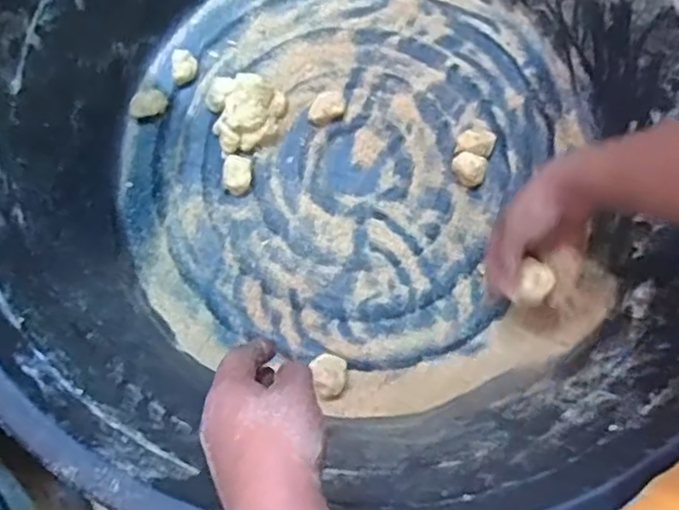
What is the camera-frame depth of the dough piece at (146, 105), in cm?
71.5
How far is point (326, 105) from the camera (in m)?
0.708
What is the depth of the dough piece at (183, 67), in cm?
72.1
